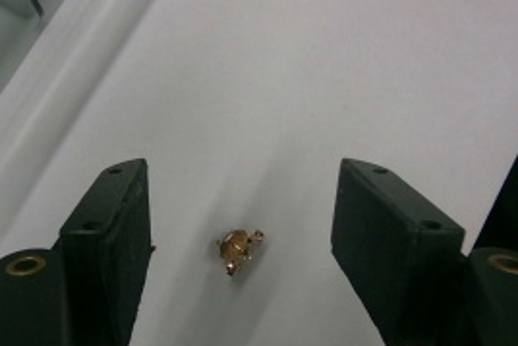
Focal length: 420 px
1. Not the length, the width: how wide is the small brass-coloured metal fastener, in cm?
1.5 centimeters
